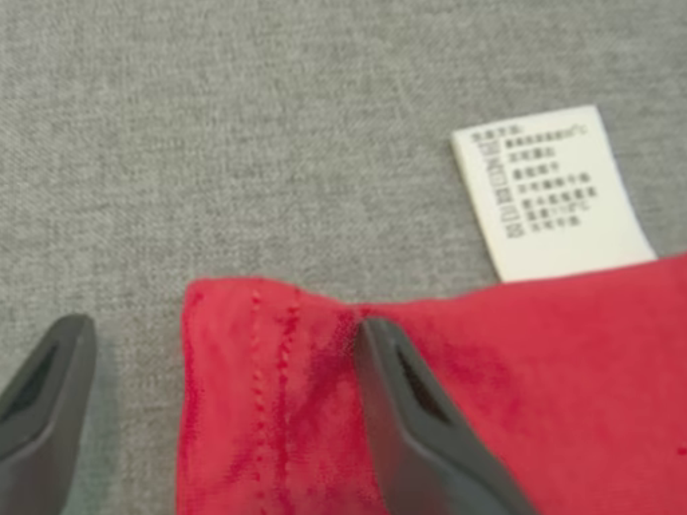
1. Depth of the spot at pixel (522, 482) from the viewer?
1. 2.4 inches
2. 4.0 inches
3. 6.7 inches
2
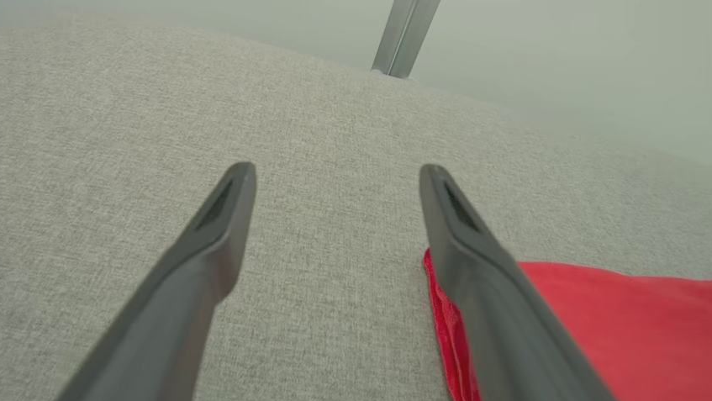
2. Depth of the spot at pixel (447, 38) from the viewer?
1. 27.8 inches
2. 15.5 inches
1
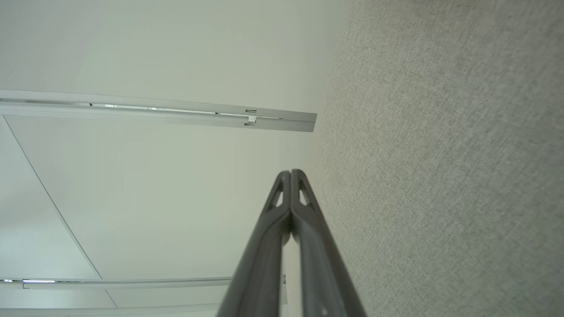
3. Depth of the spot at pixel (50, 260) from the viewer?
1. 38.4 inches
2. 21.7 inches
1
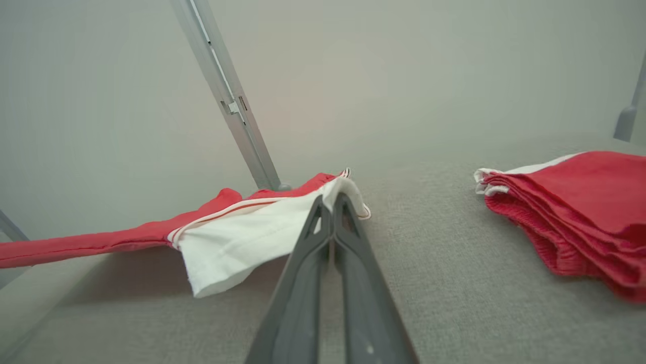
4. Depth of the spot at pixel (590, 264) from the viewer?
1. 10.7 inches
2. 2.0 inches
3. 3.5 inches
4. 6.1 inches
4
